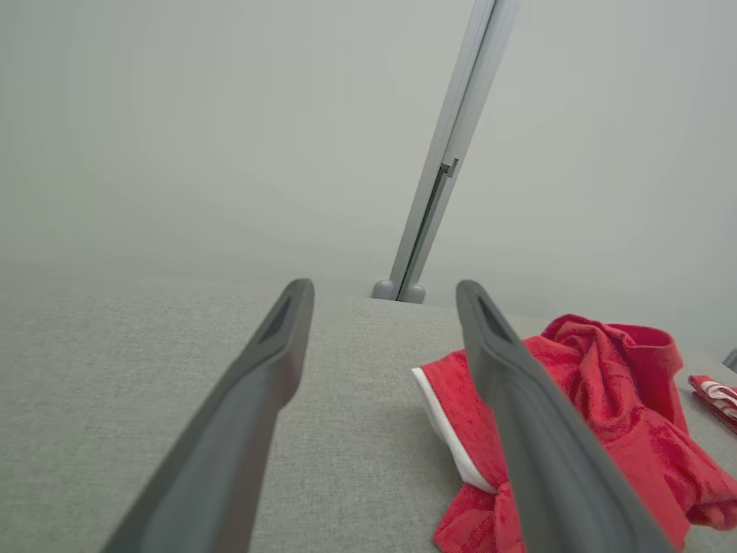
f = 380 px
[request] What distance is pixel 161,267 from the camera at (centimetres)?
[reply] 68.3 cm, roughly.
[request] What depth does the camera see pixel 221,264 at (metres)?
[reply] 0.697 m or so.
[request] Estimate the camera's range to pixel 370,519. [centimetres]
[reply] I'd estimate 21.3 cm.
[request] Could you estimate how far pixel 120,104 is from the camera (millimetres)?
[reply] It's roughly 551 mm from the lens.
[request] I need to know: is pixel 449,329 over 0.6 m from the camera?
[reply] no
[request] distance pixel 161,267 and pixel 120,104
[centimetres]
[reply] It's about 26.8 cm.
